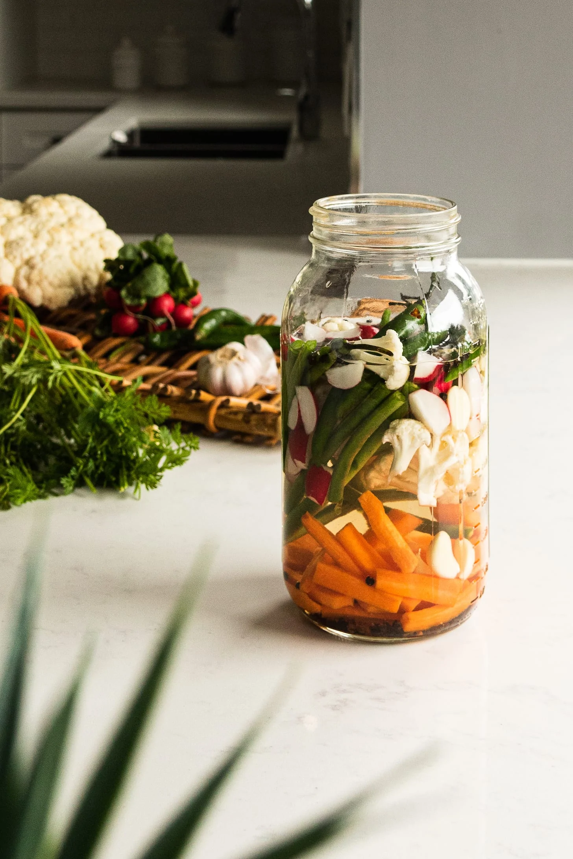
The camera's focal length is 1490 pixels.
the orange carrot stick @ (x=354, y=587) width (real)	0.01 m
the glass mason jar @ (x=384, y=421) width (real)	0.11 m
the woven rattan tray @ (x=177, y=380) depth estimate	1.17 m
